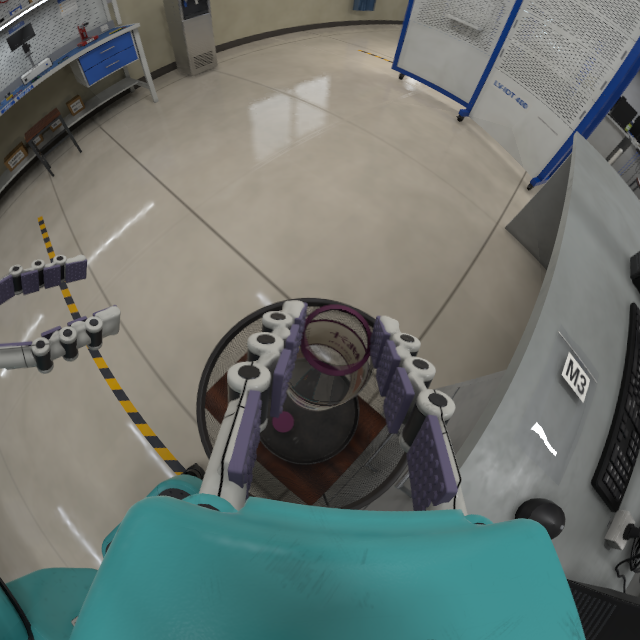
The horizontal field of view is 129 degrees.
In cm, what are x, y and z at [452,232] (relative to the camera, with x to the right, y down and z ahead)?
(69.2, -45.7, 132.3)

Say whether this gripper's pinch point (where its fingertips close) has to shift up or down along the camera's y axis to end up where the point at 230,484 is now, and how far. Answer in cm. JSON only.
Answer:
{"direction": "down", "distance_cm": 2.9}

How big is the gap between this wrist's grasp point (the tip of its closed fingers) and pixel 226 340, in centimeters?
20.3

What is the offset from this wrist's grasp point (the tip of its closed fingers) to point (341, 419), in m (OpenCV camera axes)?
(0.035, 0.196, 0.416)

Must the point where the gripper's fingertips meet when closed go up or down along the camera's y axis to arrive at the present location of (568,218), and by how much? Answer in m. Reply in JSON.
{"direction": "up", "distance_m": 0.234}

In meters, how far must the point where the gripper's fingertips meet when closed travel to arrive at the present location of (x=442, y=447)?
0.08

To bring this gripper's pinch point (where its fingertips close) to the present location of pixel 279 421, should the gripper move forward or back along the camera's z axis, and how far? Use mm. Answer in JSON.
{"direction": "forward", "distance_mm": 391}

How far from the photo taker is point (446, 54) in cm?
147.0

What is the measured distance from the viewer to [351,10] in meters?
2.52

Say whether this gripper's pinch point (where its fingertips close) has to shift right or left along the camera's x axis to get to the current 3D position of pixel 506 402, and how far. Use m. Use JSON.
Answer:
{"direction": "right", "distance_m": 0.219}

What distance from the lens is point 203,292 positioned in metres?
1.11

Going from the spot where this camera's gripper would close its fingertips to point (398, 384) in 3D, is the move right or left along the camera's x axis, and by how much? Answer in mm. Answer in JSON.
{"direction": "right", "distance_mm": 21}

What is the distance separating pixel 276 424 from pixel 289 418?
2.9cm

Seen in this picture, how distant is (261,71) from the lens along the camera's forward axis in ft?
6.08

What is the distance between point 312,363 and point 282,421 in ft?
1.40

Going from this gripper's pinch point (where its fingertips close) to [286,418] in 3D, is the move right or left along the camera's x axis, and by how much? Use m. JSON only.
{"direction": "left", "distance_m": 0.077}

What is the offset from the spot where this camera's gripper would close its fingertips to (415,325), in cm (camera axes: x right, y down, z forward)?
(38.7, 1.1, 98.4)

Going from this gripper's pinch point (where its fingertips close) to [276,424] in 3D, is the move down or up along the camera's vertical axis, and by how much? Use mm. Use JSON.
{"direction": "down", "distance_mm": 198}

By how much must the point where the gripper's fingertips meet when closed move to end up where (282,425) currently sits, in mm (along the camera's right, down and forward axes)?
(-85, 199, 388)
